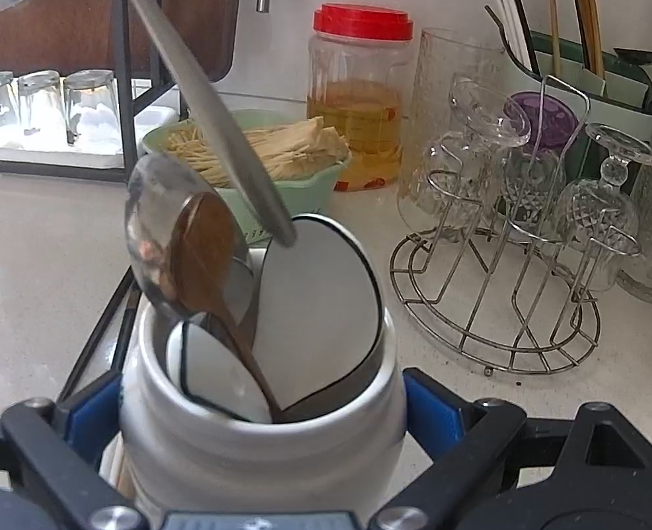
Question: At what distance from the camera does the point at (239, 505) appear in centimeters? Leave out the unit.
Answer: 9.3

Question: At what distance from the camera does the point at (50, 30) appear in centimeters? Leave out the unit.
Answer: 42.0

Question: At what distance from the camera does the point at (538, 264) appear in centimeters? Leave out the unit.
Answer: 38.4

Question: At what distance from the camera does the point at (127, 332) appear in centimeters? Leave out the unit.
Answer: 27.7

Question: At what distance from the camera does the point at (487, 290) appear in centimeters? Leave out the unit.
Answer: 35.4

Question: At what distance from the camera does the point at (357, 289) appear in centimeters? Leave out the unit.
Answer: 11.6

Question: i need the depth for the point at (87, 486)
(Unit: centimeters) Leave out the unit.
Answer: 6.0

